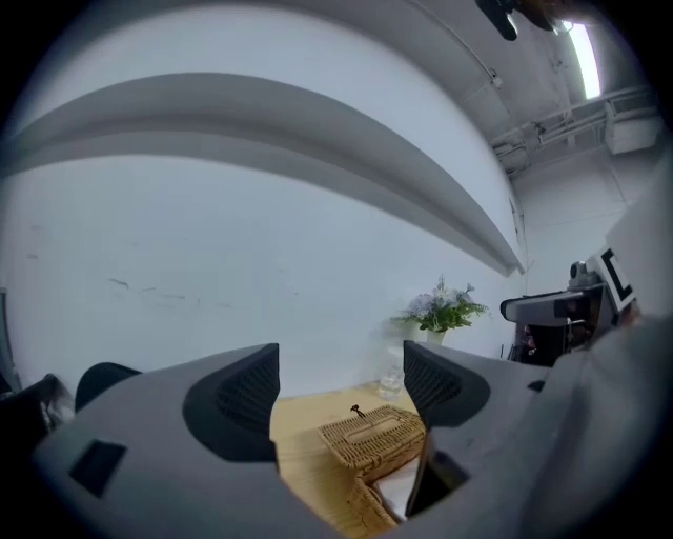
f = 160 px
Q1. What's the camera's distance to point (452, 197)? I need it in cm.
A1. 56.4

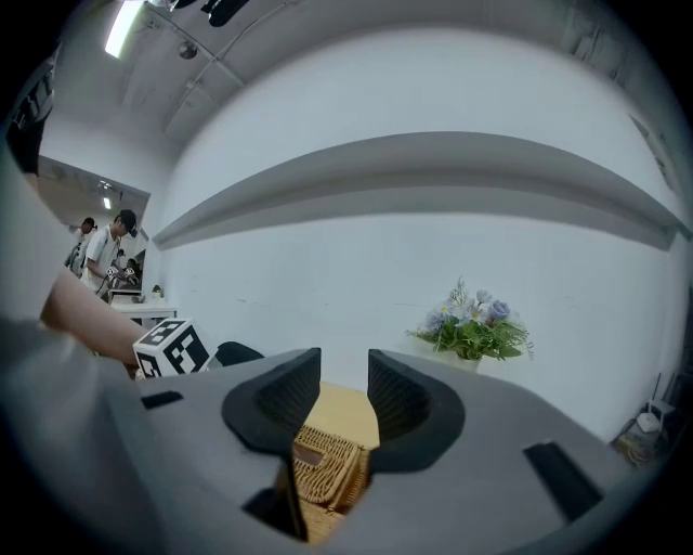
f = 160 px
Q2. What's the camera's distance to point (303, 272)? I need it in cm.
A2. 57.9

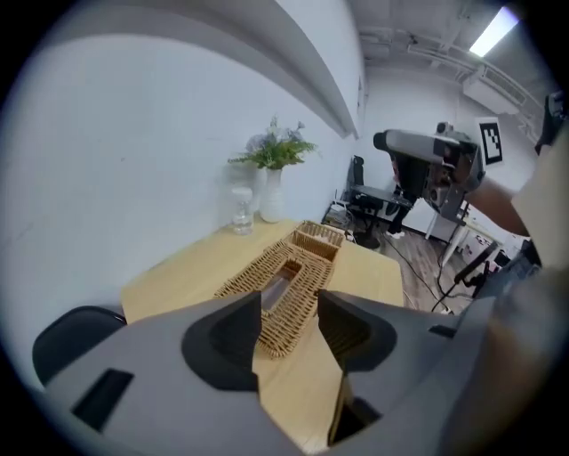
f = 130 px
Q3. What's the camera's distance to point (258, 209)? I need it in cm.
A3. 59.7

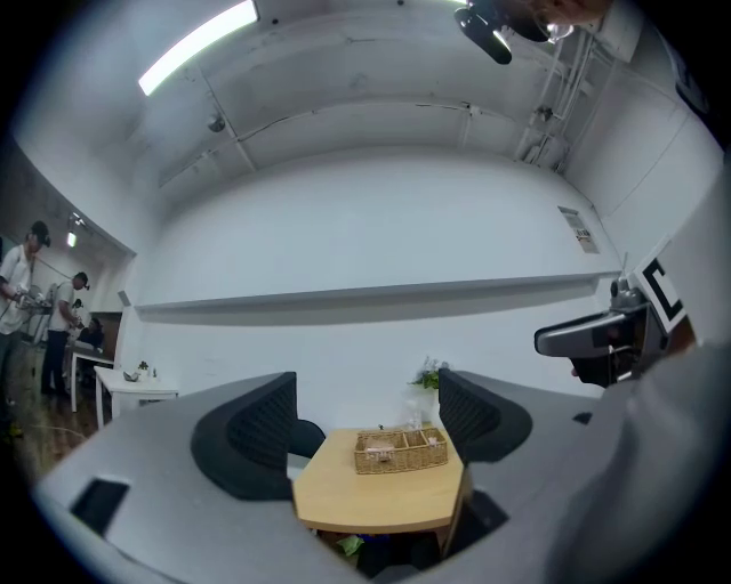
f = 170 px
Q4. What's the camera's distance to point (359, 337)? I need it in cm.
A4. 95.4

